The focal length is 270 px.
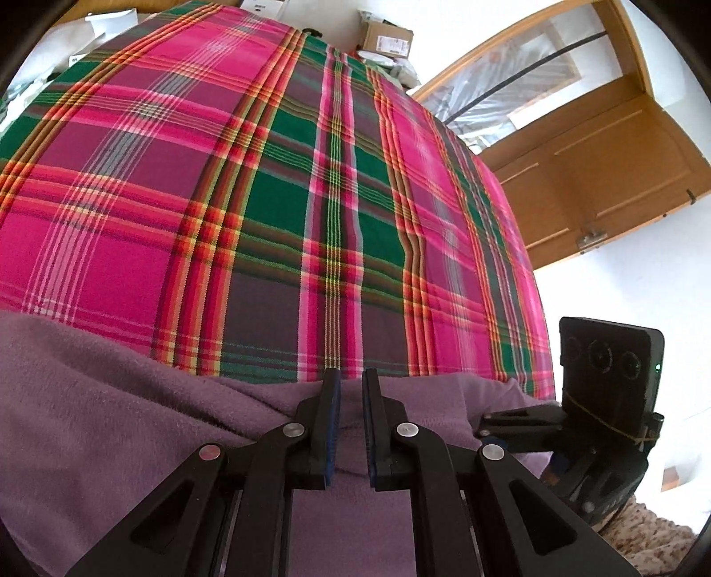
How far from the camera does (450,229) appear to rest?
265 millimetres

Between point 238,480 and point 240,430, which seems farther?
point 240,430

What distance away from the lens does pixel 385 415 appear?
0.088 metres

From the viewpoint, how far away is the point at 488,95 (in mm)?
1144

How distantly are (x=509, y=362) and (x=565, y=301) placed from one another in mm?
1400

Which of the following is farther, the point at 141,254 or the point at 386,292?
the point at 386,292

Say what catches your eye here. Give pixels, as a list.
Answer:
- purple fleece garment (111, 421)

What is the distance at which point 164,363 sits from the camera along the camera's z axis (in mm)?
86

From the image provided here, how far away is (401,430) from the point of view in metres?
0.077

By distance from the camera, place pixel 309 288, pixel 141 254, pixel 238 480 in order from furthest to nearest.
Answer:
1. pixel 309 288
2. pixel 141 254
3. pixel 238 480

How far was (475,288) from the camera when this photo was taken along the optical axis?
261 mm

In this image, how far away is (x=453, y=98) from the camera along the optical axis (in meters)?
1.217

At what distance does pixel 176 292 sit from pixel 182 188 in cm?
5.6

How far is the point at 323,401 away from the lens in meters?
0.092

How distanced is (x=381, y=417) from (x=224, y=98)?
22.0 cm

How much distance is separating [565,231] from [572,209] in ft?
0.457

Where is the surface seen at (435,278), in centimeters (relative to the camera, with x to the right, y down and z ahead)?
(6.8, -2.2, 21.6)

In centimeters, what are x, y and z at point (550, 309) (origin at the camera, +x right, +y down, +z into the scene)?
(115.0, 2.1, 129.1)
